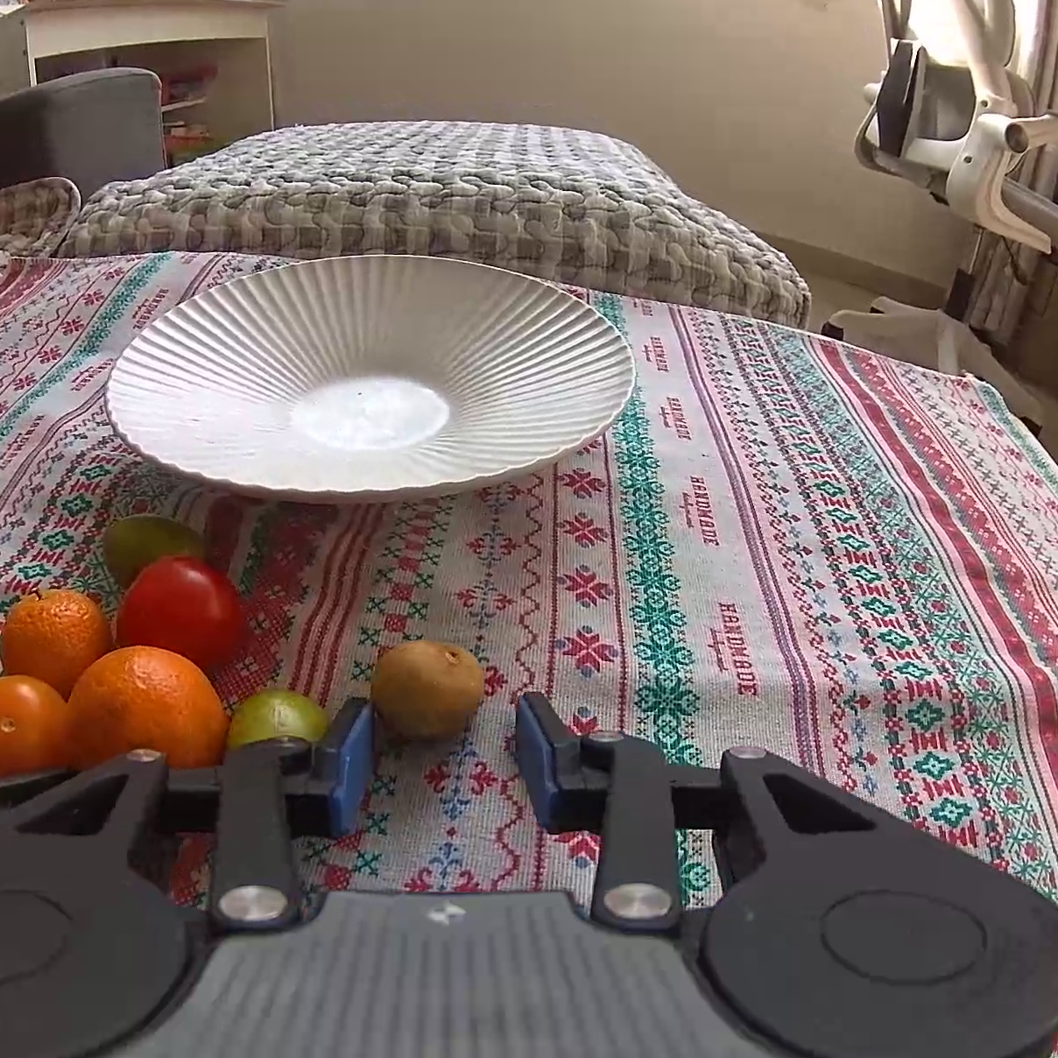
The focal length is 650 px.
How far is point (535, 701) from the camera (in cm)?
12.5
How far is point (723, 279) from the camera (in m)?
0.396
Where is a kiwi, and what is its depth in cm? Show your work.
Pixel: (427, 689)
Edges: (370, 690), (483, 690)
Span in pixels = 483 − 370 = 113 px
True span ≈ 2.8 cm
Depth = focal length × true span / span in pixels = 650 × 2.8 / 113 = 16.1 cm
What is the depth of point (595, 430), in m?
0.198
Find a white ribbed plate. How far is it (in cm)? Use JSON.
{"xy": [169, 360], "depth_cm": 25.2}
